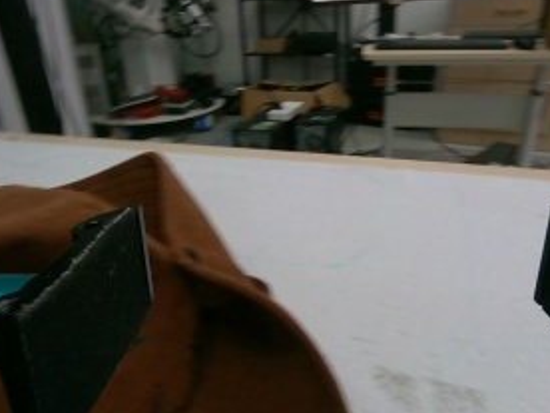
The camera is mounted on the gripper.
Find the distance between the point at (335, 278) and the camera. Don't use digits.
twenty-eight centimetres
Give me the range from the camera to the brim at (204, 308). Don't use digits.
twenty centimetres
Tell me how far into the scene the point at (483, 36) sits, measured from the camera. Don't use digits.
one hundred fifty-seven centimetres
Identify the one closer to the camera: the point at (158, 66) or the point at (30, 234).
the point at (30, 234)
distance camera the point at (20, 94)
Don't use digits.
one hundred forty-one centimetres
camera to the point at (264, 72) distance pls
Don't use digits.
three hundred fifty-four centimetres
